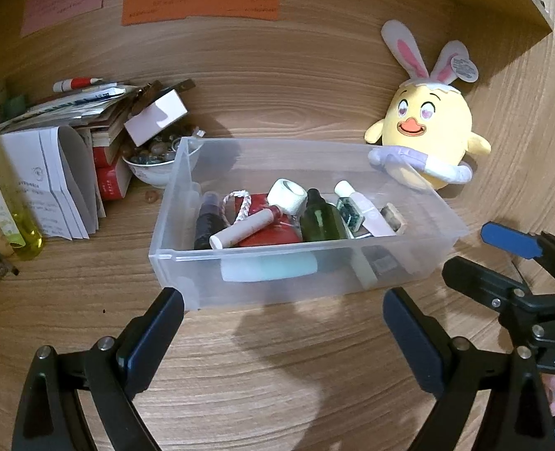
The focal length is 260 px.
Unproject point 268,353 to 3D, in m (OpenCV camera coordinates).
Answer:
(-0.007, 0.096, 0.174)

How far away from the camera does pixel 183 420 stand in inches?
4.98

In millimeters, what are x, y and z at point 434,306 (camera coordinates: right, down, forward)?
(158, 83, 214)

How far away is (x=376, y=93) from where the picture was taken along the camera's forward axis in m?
0.370

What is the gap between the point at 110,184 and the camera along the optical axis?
24.5cm

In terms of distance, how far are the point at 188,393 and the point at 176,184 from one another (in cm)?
15.9

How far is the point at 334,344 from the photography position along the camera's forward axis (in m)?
0.183

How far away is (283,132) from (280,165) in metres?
0.122

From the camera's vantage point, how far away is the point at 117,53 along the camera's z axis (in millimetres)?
226

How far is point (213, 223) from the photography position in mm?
226

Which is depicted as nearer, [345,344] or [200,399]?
[200,399]

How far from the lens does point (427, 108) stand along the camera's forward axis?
11.27 inches

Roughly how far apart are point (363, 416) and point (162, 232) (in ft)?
0.617

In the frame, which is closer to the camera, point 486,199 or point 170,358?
point 170,358

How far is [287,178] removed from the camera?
30.4cm

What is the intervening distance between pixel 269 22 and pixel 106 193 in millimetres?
301

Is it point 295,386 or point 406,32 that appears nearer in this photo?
point 295,386
